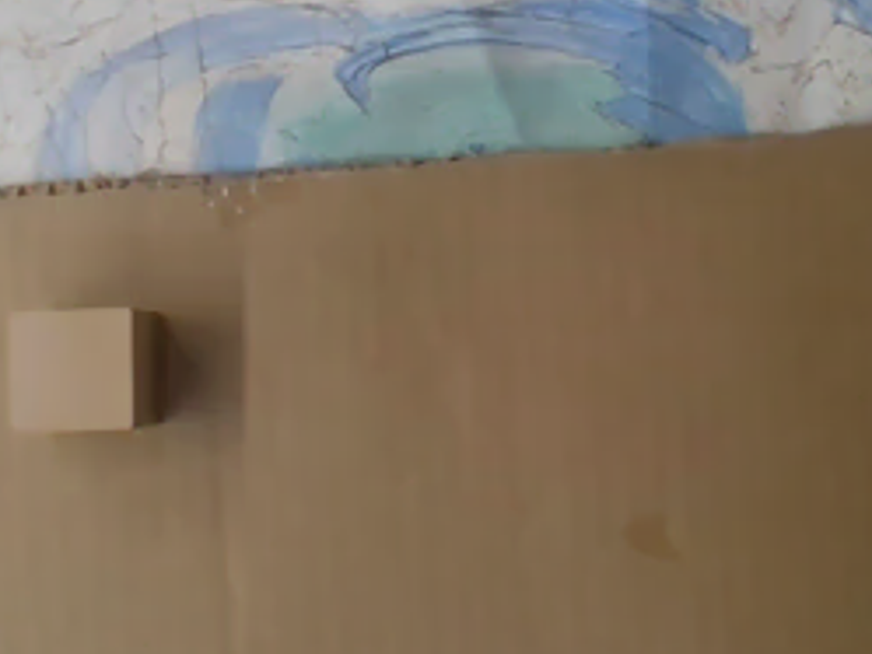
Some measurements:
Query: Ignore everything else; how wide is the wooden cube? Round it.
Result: 0.04 m
